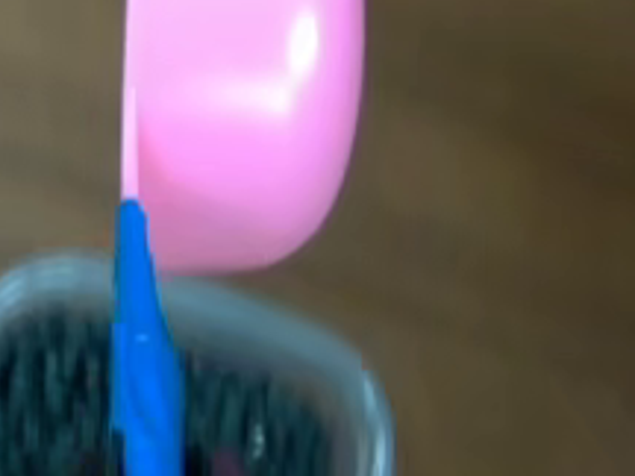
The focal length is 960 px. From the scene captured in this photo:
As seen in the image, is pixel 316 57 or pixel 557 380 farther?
pixel 557 380

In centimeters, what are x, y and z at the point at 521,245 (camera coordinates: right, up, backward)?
(10.0, -0.2, -50.7)

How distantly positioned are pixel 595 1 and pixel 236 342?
351 mm

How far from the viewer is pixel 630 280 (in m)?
0.526

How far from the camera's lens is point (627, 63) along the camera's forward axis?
0.581 metres

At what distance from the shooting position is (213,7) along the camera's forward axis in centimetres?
11.6

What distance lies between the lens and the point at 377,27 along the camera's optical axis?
1.704 feet

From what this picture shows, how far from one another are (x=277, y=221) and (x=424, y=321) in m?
0.346

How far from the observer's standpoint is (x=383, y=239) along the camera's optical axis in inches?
18.75

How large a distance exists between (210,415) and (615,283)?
249 mm

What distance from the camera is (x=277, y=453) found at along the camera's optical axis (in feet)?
1.225

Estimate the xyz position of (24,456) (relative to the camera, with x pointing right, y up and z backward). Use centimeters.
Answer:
(-10.0, -7.5, -32.1)

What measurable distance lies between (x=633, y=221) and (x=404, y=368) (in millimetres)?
167

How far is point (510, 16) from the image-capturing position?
0.558m

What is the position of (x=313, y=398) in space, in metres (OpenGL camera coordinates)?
(-0.003, -0.060, -0.376)

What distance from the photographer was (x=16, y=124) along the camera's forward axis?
1.375 ft

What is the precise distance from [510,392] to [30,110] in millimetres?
260

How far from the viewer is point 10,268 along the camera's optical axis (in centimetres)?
39.8

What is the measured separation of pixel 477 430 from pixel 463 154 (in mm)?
141
